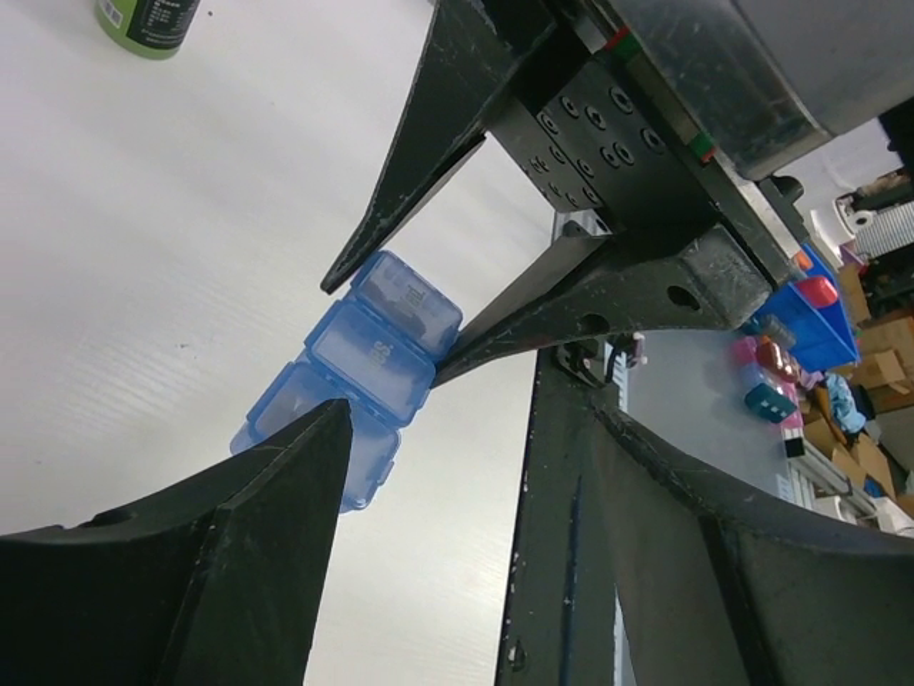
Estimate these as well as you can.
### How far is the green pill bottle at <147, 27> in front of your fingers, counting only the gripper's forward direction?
28.5 cm.

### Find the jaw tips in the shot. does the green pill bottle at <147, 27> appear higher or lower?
Higher.

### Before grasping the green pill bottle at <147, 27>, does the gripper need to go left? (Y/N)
Y.

